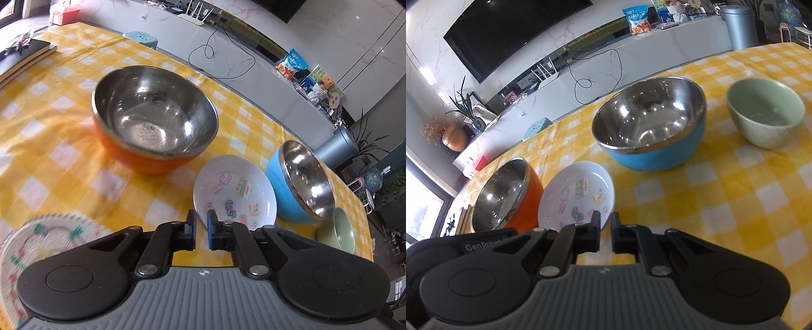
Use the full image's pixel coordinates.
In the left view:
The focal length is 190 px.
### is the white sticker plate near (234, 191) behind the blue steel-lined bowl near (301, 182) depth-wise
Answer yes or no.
No.

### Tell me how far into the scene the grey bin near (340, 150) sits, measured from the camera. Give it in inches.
About 48.1 in.

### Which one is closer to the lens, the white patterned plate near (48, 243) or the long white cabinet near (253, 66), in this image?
The white patterned plate.

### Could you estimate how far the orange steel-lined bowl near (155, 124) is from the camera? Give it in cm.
About 19.4 cm.

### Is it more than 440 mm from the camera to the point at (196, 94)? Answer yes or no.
No.

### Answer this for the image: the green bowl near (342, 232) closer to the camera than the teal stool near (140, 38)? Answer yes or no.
Yes.

